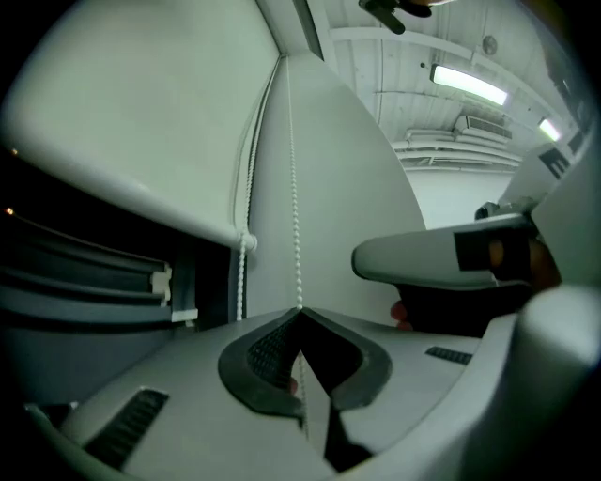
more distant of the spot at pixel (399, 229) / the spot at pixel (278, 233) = spot at pixel (278, 233)
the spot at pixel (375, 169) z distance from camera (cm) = 18
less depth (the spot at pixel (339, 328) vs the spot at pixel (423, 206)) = spot at pixel (339, 328)
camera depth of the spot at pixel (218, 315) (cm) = 15
